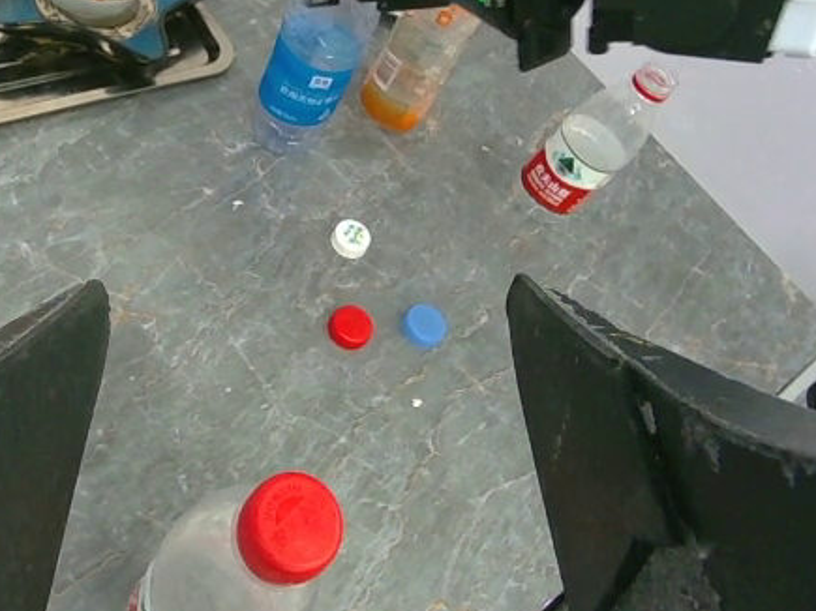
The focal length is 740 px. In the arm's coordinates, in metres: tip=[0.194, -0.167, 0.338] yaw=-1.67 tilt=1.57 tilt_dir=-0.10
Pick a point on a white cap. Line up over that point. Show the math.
White cap: pixel (349, 240)
Spot straight below the gripper: (169, 541)
Offset right in the picture ≈ 0.128 m
Offset up in the picture ≈ 0.269 m
Picture right, in the arm's axes = (cos(yaw), sin(yaw)) = (cos(-1.67), sin(-1.67)) = (-0.099, -0.995)
Picture up, in the arm's axes = (-sin(yaw), cos(yaw)) = (0.995, -0.099)
Move = offset right × picture right + offset up × picture up = 0.128 × (-0.099, -0.995) + 0.269 × (0.995, -0.099) = (0.255, -0.154) m
Target = tip + move = (0.194, -0.167) + (0.255, -0.154) = (0.449, -0.321) m
Length of the move = √(0.255² + (-0.154)²) = 0.298 m
Lined up to begin with (within 0.02 m)? 0.298 ≥ 0.02, so no
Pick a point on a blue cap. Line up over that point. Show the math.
Blue cap: pixel (424, 325)
Spot straight below the gripper: (169, 541)
Offset right in the picture ≈ 0.186 m
Offset up in the picture ≈ 0.202 m
Picture right, in the arm's axes = (cos(yaw), sin(yaw)) = (cos(-1.67), sin(-1.67)) = (-0.099, -0.995)
Picture up, in the arm's axes = (-sin(yaw), cos(yaw)) = (0.995, -0.099)
Move = offset right × picture right + offset up × picture up = 0.186 × (-0.099, -0.995) + 0.202 × (0.995, -0.099) = (0.183, -0.205) m
Target = tip + move = (0.194, -0.167) + (0.183, -0.205) = (0.377, -0.372) m
Length of the move = √(0.183² + (-0.205)²) = 0.275 m
Lined up to begin with (within 0.02 m)? 0.275 ≥ 0.02, so no
